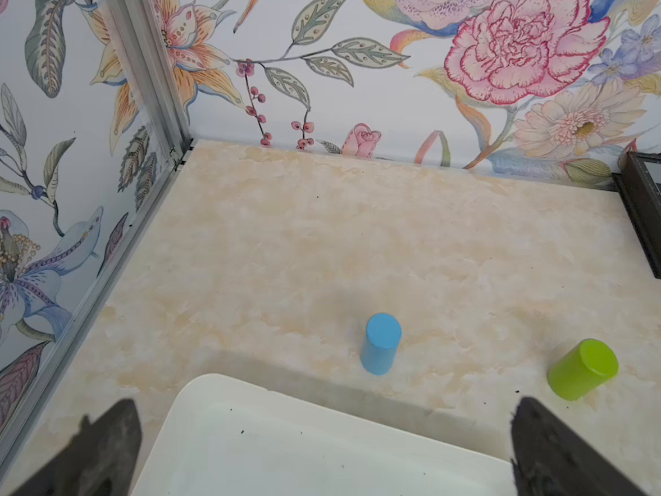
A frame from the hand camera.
Q: Which of the two gets the larger horizontal pixel coordinate, the green cylinder at 587,365 or the small blue cylinder at 384,328?
A: The green cylinder.
Q: If a box is put right beside the small blue cylinder at 384,328 on its right-hand side in the picture, is it horizontally closer to the green cylinder at 587,365 than the small blue cylinder at 384,328 is?
A: Yes.
